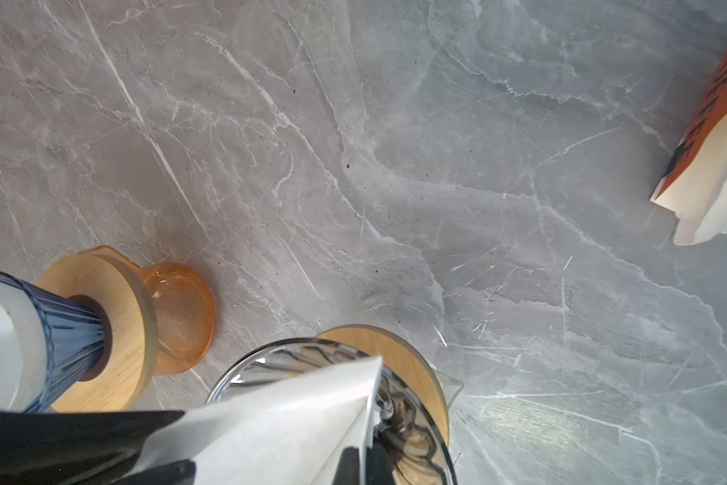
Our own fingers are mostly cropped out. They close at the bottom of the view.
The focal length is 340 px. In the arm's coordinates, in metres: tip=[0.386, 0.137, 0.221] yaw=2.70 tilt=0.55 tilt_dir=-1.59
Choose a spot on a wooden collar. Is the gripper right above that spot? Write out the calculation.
Wooden collar: at (412, 364)
Going straight down, the gripper lands at: (388, 413)
Error right in the image ≈ 0.004 m
Error up in the image ≈ 0.006 m
Image right, in the arm's axes = (cos(yaw), sin(yaw)) = (cos(2.70), sin(2.70)) = (-0.904, 0.427)
Image up, in the arm's axes = (-sin(yaw), cos(yaw)) = (-0.427, -0.904)
Move = error right × image right + error up × image up = 0.004 × (-0.904, 0.427) + 0.006 × (-0.427, -0.904) = (-0.006, -0.004) m
Goal = tip + move = (0.386, 0.137) + (-0.006, -0.004) = (0.380, 0.133) m
Length of the move = √((-0.006)² + (-0.004)²) = 0.007 m
Lined up (within 0.02 m)? 0.007 < 0.02, so yes
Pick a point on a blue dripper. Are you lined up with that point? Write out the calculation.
Blue dripper: at (59, 328)
Going straight down, the gripper lands at: (388, 413)
Error right in the image ≈ -0.212 m
Error up in the image ≈ 0.019 m
Image right, in the arm's axes = (cos(yaw), sin(yaw)) = (cos(2.70), sin(2.70)) = (-0.904, 0.427)
Image up, in the arm's axes = (-sin(yaw), cos(yaw)) = (-0.427, -0.904)
Move = error right × image right + error up × image up = -0.212 × (-0.904, 0.427) + 0.019 × (-0.427, -0.904) = (0.184, -0.108) m
Goal = tip + move = (0.386, 0.137) + (0.184, -0.108) = (0.570, 0.029) m
Length of the move = √(0.184² + (-0.108)²) = 0.213 m
Lined up (within 0.02 m)? 0.213 ≥ 0.02, so no
